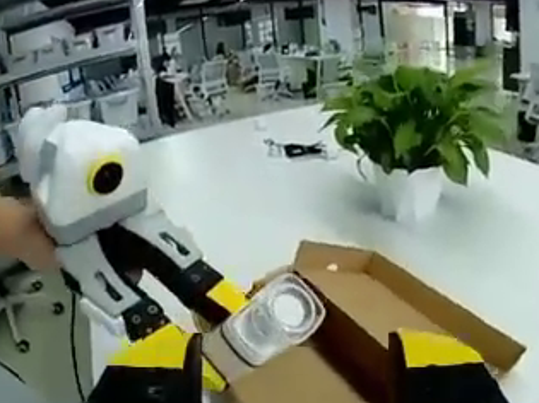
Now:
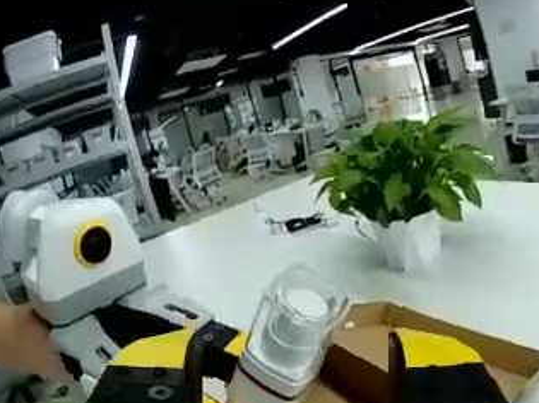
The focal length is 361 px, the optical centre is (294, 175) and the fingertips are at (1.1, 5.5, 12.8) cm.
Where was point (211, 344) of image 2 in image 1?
[197, 286]
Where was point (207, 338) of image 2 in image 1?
[194, 279]
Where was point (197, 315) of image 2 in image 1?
[188, 251]
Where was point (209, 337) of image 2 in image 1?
[196, 278]
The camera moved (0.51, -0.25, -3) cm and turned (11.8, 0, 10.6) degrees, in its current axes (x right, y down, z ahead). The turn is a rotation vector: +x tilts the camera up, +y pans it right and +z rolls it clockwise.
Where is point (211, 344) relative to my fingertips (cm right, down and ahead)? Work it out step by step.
In image 1: (197, 286)
Lens distortion: too large to triangulate
Depth by eye ~ 18.1 cm
Right of the camera ~ -4.6 cm
Down from the camera ~ 9.4 cm
Offset = (right, down, depth) - fingertips = (-4.6, 9.4, 18.1) - (1.1, 5.5, 12.8) = (-5.7, 3.9, 5.3) cm
Would closing now pinch that exact spot? no
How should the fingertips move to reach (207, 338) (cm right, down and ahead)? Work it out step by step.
In image 1: (194, 279)
Lens distortion: too large to triangulate
Depth by eye ~ 18.5 cm
Right of the camera ~ -4.9 cm
Down from the camera ~ 9.3 cm
Offset = (right, down, depth) - fingertips = (-4.9, 9.3, 18.5) - (1.1, 5.5, 12.8) = (-6.0, 3.8, 5.7) cm
Would closing now pinch that exact spot? no
